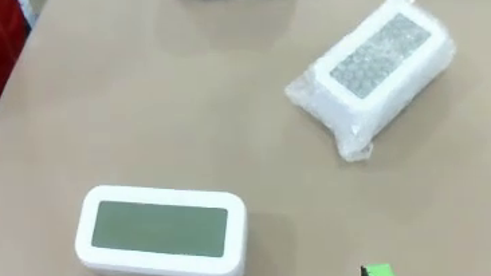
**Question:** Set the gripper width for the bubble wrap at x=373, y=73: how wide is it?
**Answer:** I'd estimate 8.5 cm.

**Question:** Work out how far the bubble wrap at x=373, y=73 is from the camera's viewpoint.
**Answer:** About 41.9 cm.

